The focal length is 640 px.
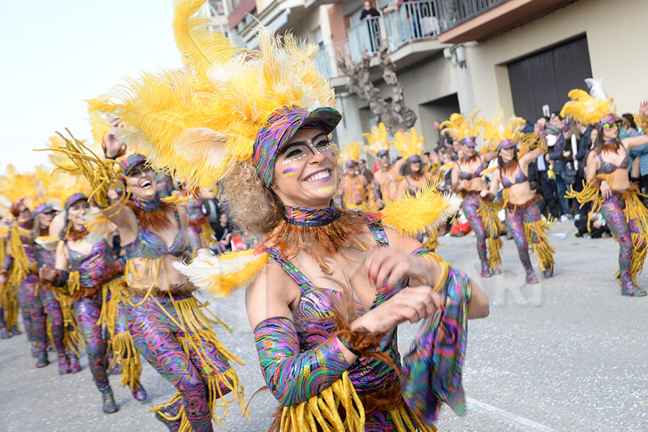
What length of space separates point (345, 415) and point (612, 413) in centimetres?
242

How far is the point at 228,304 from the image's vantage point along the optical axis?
892cm

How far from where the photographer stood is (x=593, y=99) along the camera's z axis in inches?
271

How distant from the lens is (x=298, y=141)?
6.73ft

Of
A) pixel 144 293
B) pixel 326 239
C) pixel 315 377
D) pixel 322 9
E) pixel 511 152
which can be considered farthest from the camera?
pixel 322 9

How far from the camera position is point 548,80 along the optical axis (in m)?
13.7

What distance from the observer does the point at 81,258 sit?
5840 millimetres

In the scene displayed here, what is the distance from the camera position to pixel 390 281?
1.49 meters

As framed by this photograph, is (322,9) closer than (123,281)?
No

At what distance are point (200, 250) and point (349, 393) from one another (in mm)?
2627

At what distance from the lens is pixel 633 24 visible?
36.7 ft

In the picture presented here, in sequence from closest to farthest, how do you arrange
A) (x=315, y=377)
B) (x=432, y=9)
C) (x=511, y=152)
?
(x=315, y=377) → (x=511, y=152) → (x=432, y=9)

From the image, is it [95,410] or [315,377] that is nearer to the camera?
[315,377]

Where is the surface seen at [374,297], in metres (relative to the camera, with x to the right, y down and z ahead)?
(0.16, 0.25, 1.97)

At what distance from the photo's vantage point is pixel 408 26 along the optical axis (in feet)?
55.2

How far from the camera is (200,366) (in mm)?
3807

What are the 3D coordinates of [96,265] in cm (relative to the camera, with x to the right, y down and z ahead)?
(-206, 45, 576)

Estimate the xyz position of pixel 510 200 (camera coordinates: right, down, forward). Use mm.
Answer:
(2278, -190, 7793)

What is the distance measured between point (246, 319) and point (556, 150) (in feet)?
22.5

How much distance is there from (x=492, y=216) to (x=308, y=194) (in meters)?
6.83

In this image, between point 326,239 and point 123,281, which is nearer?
point 326,239

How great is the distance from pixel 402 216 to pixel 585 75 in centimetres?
1193

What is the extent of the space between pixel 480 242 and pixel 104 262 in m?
4.77
